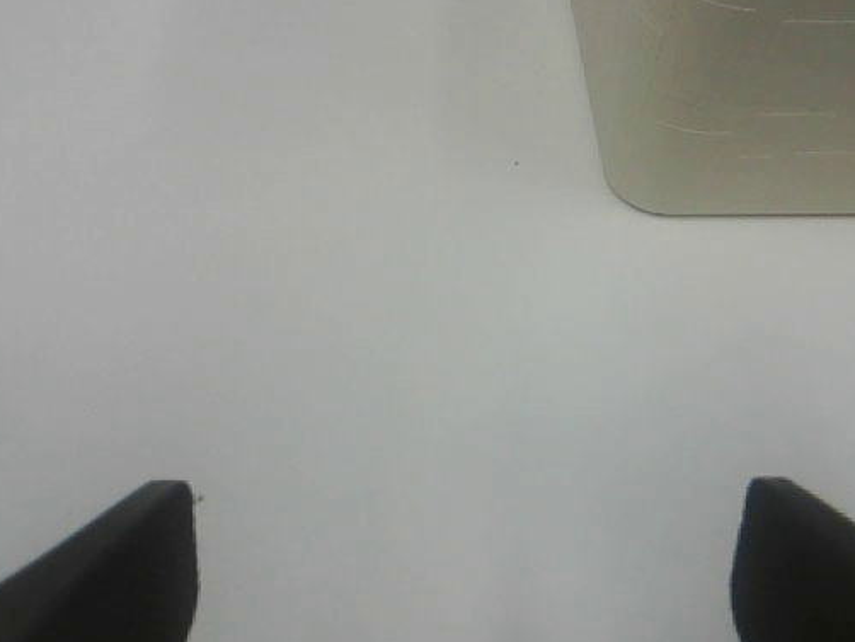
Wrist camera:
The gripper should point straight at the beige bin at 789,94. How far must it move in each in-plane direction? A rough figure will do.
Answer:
128 mm to the right, 36 mm up
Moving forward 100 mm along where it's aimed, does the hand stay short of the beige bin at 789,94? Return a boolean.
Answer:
true
